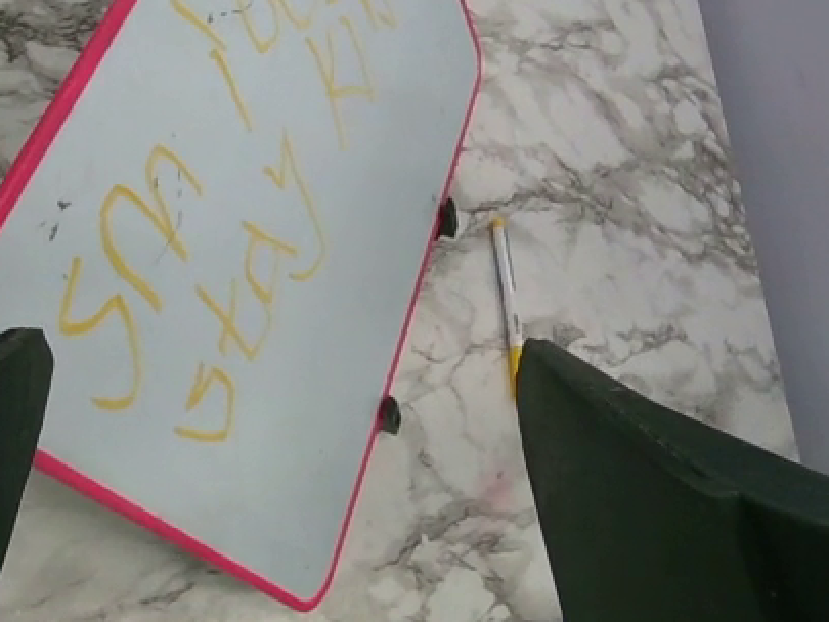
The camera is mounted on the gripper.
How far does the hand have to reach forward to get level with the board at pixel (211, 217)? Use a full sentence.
The remaining forward travel before the fingers are even with the board at pixel (211, 217) is 14.9 cm.

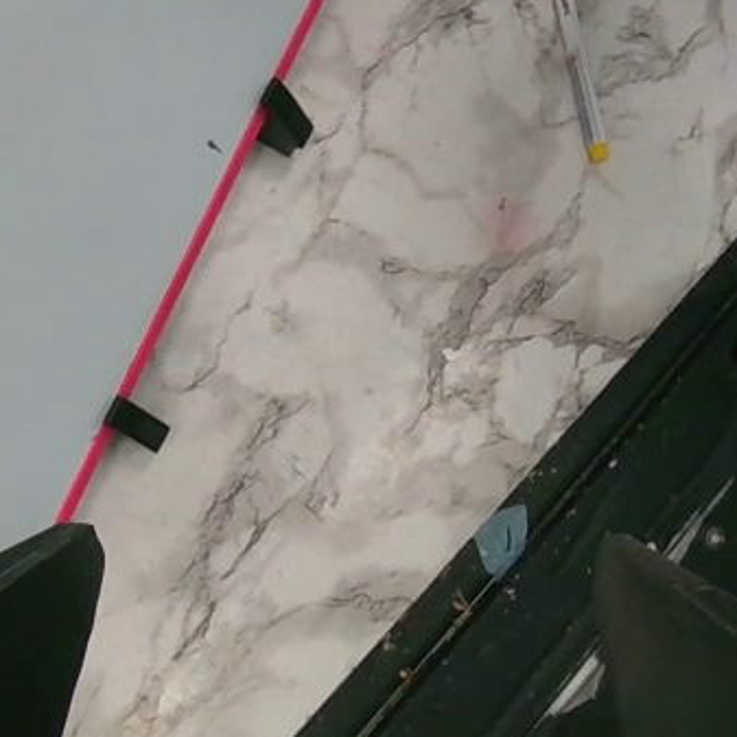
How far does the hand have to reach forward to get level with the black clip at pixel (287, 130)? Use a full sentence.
The remaining forward travel before the fingers are even with the black clip at pixel (287, 130) is 26.4 cm.

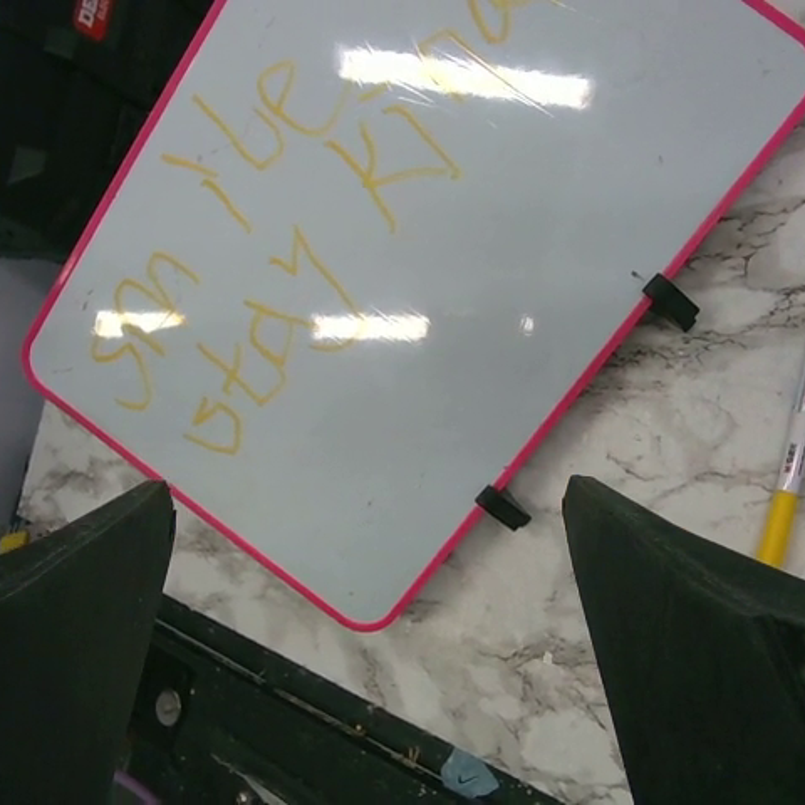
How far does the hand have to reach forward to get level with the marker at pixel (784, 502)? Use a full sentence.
The remaining forward travel before the fingers are even with the marker at pixel (784, 502) is 9.2 cm.

